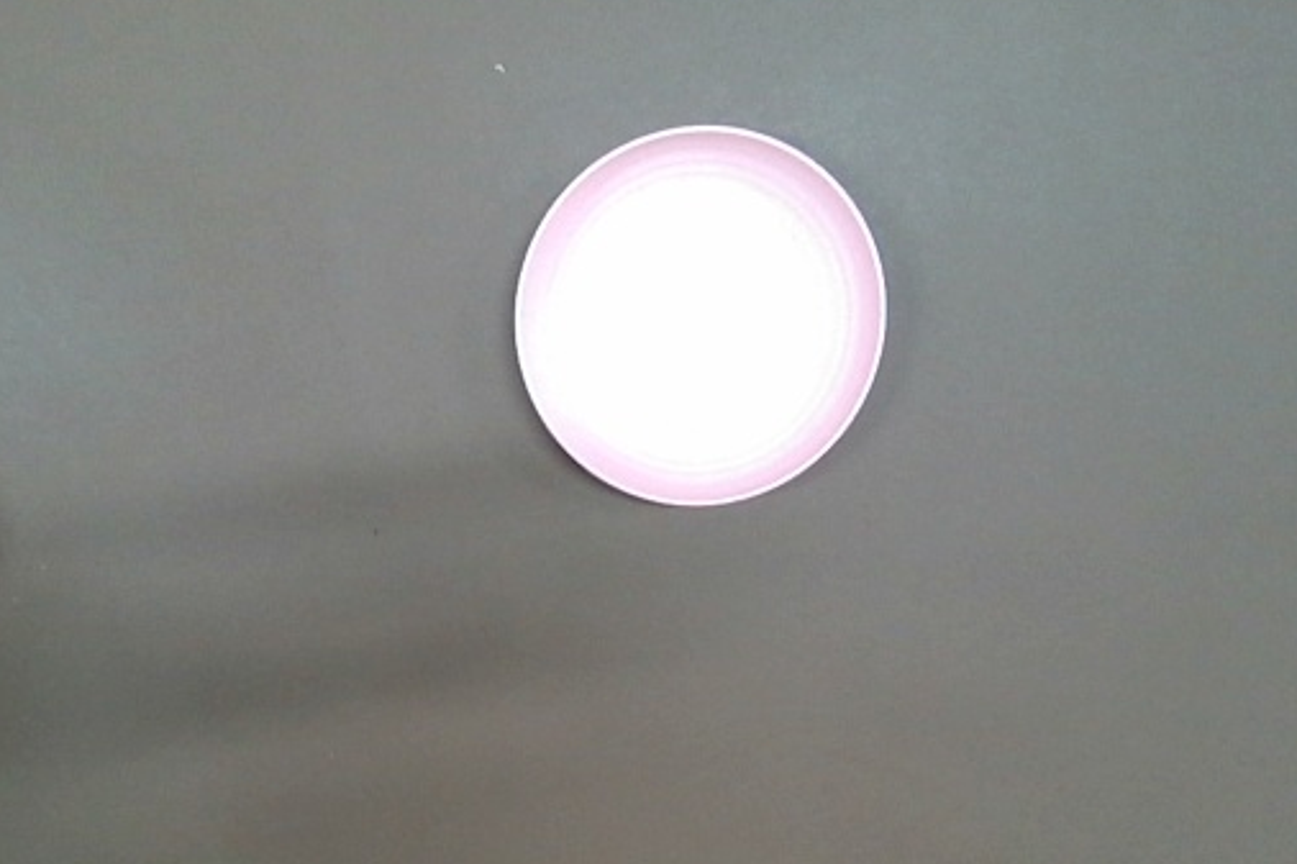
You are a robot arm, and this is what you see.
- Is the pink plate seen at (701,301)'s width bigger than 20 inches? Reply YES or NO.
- NO
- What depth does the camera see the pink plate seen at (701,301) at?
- about 54 centimetres
